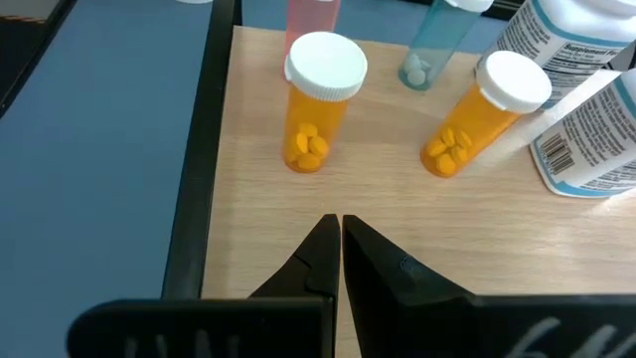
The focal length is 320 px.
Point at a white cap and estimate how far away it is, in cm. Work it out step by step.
Location: (325, 61)
Edge pixels: (290, 54), (364, 79)
Size in pixels = √((364 − 290)² + (79 − 54)²) = 78 px
Real size ≈ 2.7 cm
Distance = focal length × real size ÷ size in pixels = 320 × 2.7 ÷ 78 = 11.1 cm
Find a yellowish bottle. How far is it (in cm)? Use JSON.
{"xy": [509, 92], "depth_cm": 11.6}
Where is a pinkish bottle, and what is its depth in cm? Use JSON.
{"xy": [312, 14], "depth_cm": 14.4}
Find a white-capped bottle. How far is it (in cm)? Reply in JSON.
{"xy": [570, 34], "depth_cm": 15.4}
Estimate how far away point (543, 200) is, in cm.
17.2
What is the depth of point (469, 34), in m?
0.476
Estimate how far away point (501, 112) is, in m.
0.123
